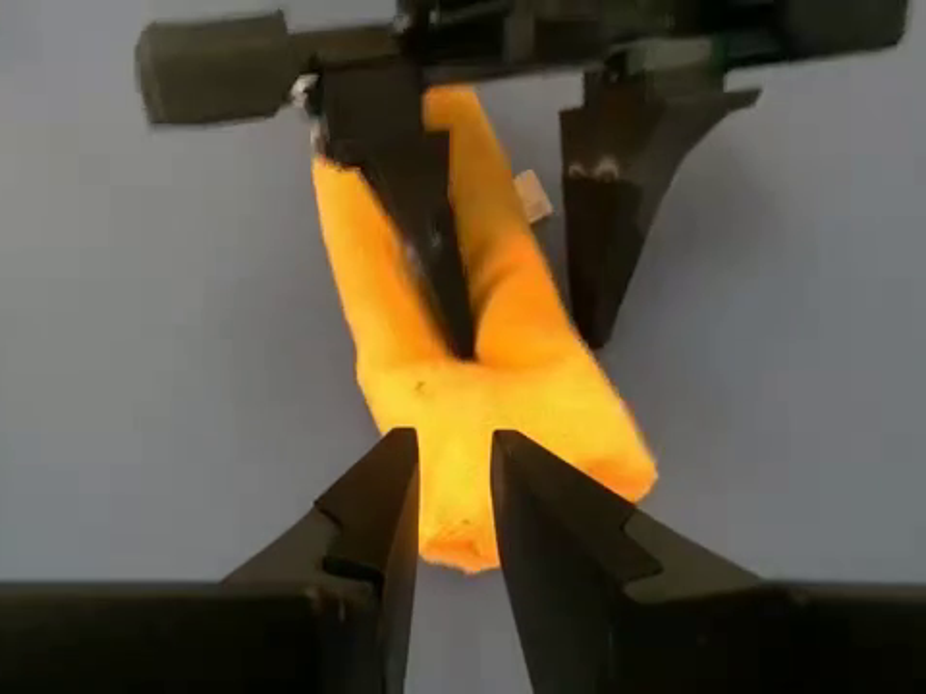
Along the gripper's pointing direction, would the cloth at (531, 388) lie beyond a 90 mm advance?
no
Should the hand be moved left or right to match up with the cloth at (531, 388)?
right
